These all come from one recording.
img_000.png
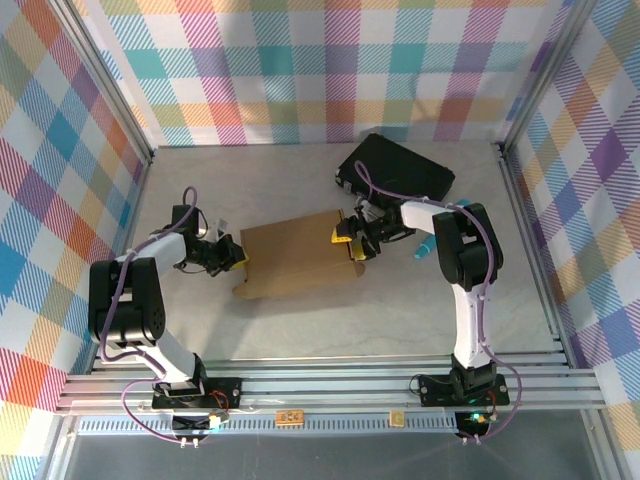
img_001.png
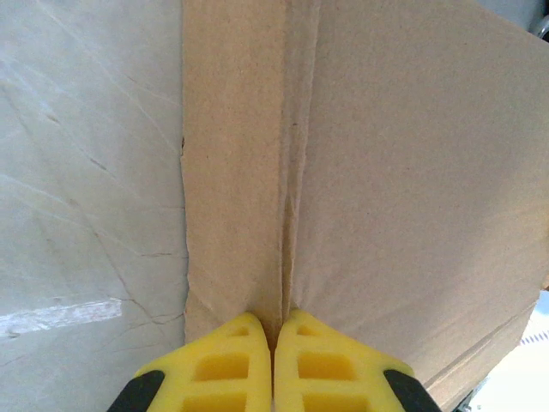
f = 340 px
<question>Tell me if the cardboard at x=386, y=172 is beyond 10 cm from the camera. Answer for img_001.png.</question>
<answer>Yep.</answer>
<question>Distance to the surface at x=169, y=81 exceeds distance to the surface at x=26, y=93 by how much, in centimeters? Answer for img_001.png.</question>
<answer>2.1</answer>
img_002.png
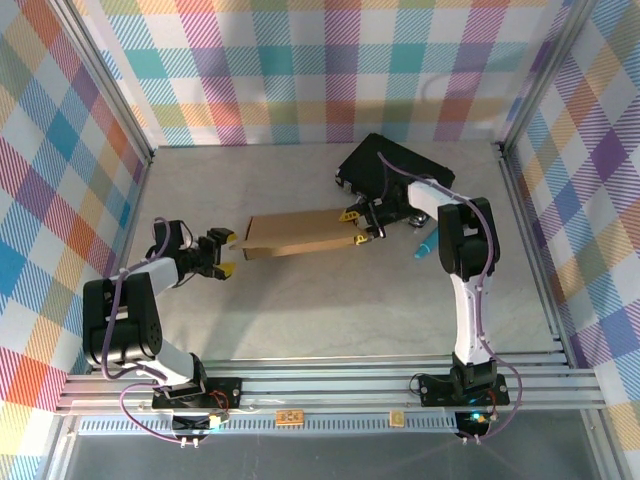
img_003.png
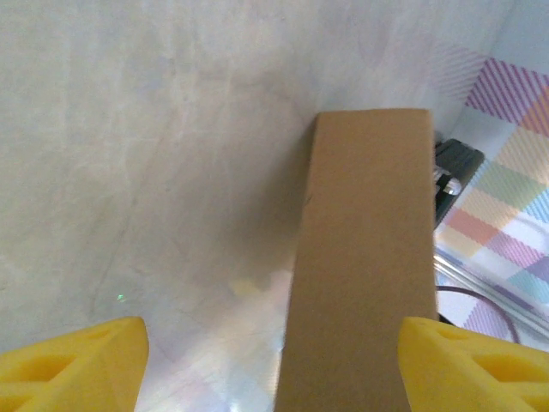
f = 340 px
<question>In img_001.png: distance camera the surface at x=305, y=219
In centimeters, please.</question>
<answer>13.7</answer>
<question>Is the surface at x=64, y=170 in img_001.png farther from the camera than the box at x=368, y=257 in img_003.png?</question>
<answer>Nope.</answer>
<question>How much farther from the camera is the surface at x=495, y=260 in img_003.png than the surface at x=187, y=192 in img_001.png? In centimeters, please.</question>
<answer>65.2</answer>
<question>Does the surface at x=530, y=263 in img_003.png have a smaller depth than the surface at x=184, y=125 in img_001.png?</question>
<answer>Nope.</answer>
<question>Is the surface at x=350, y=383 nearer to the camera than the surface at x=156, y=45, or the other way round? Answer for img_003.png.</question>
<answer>surface at x=156, y=45</answer>
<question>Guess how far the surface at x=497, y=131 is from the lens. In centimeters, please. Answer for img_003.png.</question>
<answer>51.1</answer>
